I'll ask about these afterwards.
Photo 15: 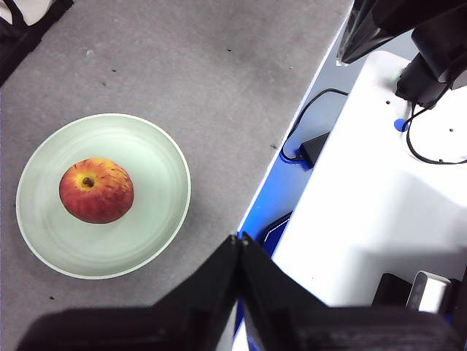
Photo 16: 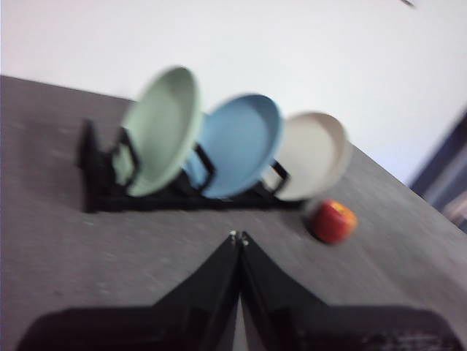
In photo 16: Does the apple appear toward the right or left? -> right
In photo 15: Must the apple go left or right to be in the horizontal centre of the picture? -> right
